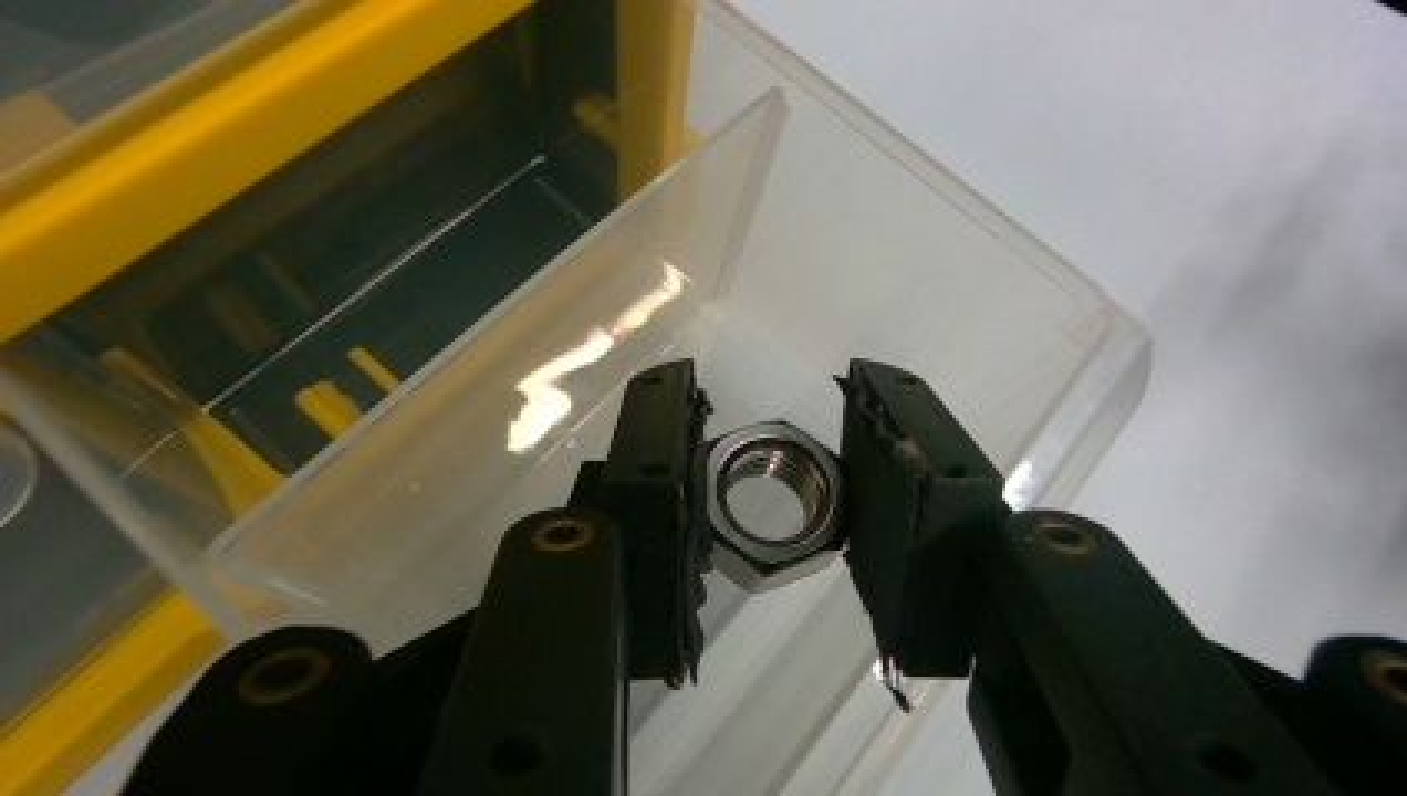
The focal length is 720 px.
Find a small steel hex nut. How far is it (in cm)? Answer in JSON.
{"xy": [774, 452], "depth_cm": 10.2}
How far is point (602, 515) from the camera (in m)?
0.075
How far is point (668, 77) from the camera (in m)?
0.144
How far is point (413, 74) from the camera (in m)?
0.108
